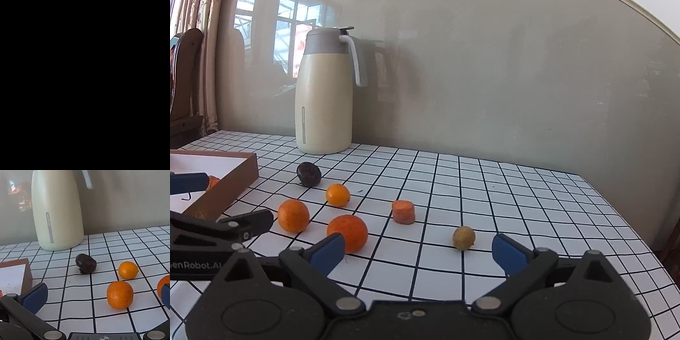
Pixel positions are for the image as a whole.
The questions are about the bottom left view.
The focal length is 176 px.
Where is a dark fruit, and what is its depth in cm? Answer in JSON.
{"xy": [85, 263], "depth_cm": 32.0}
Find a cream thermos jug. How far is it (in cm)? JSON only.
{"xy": [56, 200], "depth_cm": 41.2}
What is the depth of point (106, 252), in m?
0.423
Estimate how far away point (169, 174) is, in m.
0.553
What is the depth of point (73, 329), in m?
0.201
